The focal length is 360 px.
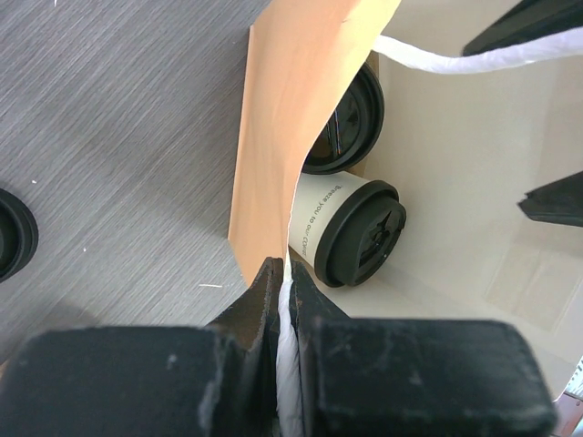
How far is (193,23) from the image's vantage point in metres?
0.32

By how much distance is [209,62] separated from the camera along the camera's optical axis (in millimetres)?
333

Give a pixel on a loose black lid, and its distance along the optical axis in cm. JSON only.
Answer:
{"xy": [13, 232], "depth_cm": 29.3}

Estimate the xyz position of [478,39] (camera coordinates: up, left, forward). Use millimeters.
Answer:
(64, -66, 125)

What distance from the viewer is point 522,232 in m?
0.20

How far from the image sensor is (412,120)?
0.908 ft

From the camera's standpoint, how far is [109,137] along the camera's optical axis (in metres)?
0.32

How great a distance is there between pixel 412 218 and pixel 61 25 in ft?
1.07

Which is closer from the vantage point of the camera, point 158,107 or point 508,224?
point 508,224

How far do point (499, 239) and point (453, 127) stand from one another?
0.08 meters

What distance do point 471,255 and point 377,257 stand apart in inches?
2.63

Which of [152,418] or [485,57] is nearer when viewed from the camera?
[152,418]

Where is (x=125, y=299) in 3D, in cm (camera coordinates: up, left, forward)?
(-7.9, 16.8, 35.7)

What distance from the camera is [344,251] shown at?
244 mm

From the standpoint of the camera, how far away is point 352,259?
24.2 centimetres

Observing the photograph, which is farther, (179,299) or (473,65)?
(179,299)

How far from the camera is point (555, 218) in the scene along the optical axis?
0.15m
